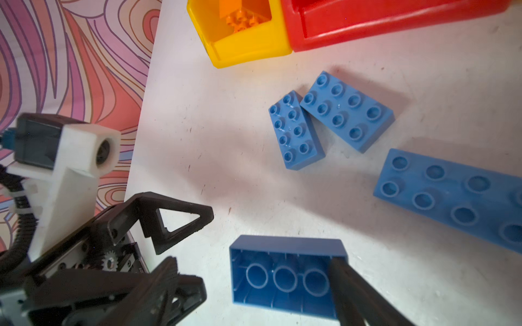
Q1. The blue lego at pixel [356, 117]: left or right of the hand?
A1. right

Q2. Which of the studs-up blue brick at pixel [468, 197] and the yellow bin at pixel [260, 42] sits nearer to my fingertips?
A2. the studs-up blue brick

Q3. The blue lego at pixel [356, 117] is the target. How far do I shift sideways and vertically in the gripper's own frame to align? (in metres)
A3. 0.077 m right and 0.055 m up

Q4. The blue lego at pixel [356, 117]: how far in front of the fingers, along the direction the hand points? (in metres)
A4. 0.076 m

